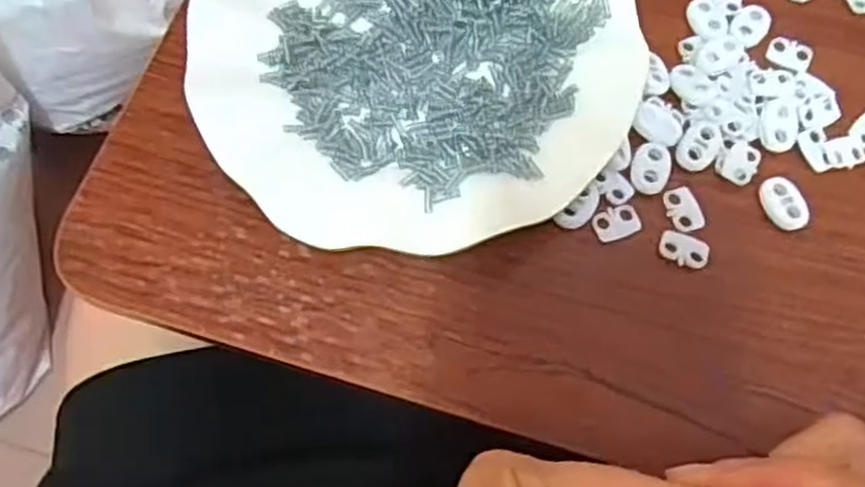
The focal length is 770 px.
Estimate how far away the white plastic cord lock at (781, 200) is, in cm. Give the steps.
Opposite edges: (769, 177), (799, 230)
Actual size ≈ 2.4 cm
Apparent size = √((799 - 769)² + (230 - 177)²) = 61 px
Depth = focal length · actual size / apparent size = 770 · 2.4 / 61 = 30.3 cm
